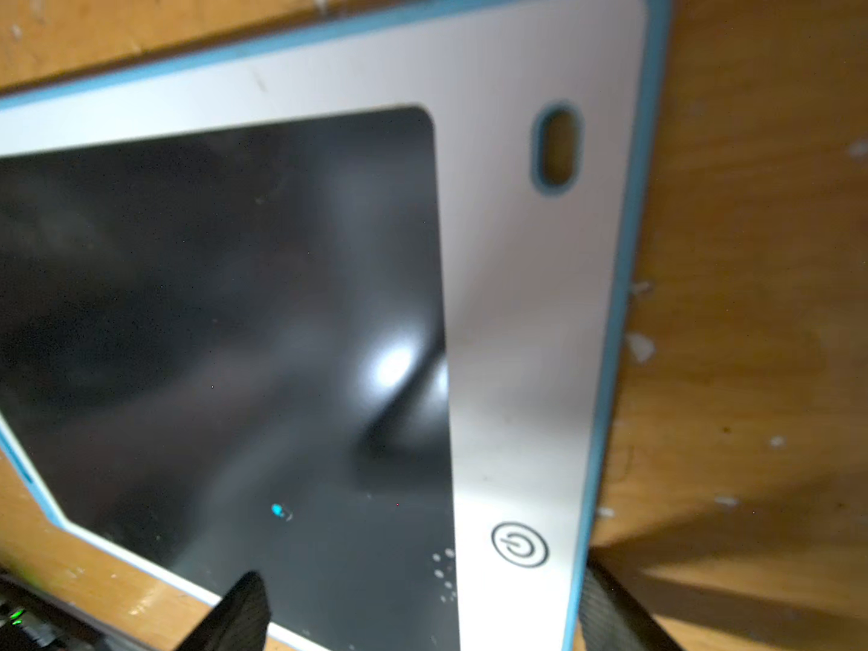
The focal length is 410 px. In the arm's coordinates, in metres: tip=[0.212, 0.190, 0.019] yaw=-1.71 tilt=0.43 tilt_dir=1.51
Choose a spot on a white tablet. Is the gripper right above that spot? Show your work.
White tablet: at (257, 273)
Going straight down, the gripper lands at: (427, 549)
Error right in the image ≈ -0.039 m
Error up in the image ≈ 0.064 m
Image right, in the arm's axes = (cos(yaw), sin(yaw)) = (cos(-1.71), sin(-1.71)) = (-0.139, -0.990)
Image up, in the arm's axes = (-sin(yaw), cos(yaw)) = (0.990, -0.139)
Move = error right × image right + error up × image up = -0.039 × (-0.139, -0.990) + 0.064 × (0.990, -0.139) = (0.069, 0.030) m
Target = tip + move = (0.212, 0.190) + (0.069, 0.030) = (0.281, 0.220) m
Distance to move = √(0.069² + 0.030²) = 0.075 m
Lined up (within 0.02 m)? 0.075 ≥ 0.02, so no
